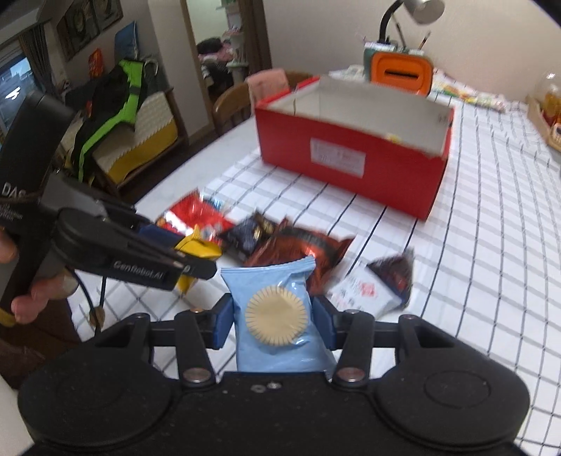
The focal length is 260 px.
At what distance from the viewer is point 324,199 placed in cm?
36.1

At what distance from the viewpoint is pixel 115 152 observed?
1.47m

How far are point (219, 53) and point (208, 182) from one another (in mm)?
3540

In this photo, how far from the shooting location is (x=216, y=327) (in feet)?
0.32

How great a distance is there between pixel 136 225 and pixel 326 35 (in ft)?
3.95

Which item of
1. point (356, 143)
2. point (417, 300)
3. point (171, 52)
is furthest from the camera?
point (171, 52)

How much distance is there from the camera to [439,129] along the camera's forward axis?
1.230 feet

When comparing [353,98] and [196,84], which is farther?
[196,84]

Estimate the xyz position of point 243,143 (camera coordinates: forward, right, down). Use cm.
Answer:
(49.9, -6.5, -19.2)

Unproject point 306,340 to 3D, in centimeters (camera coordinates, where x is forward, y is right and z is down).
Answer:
(12.6, 1.6, 5.1)

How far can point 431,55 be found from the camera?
2.389ft

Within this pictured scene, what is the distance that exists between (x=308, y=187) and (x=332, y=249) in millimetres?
163

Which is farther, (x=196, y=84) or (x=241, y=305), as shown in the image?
(x=196, y=84)

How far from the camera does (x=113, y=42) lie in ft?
5.20

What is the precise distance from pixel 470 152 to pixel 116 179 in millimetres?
1959

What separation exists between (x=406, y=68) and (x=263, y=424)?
78.6cm

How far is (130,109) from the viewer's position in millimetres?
1347

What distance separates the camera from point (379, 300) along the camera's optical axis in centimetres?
23.4

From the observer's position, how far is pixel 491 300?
8.78 inches

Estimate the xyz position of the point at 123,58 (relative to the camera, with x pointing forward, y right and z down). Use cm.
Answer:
(143.5, -120.4, -143.0)

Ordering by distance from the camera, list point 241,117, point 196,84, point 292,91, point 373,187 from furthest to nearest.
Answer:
point 196,84 → point 241,117 → point 292,91 → point 373,187

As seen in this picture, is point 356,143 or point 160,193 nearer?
point 356,143

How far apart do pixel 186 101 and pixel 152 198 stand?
190.7 centimetres
